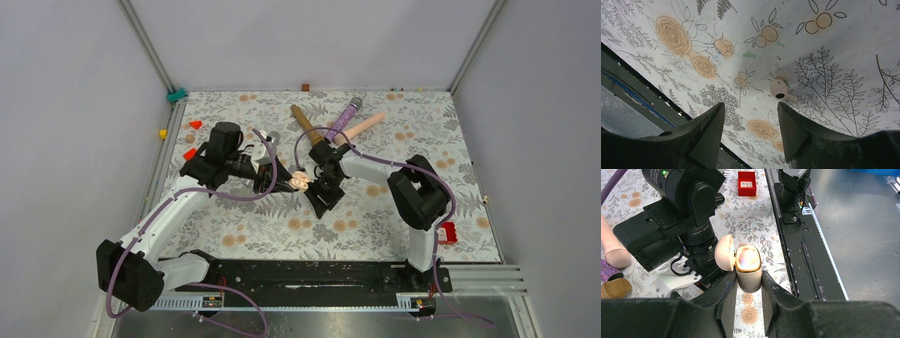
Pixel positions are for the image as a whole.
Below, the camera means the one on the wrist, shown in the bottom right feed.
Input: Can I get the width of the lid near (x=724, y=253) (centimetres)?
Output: 1.6
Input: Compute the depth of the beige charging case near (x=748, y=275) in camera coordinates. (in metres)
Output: 0.122
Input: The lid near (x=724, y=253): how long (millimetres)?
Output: 30
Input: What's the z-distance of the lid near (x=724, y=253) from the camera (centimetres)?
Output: 12.0
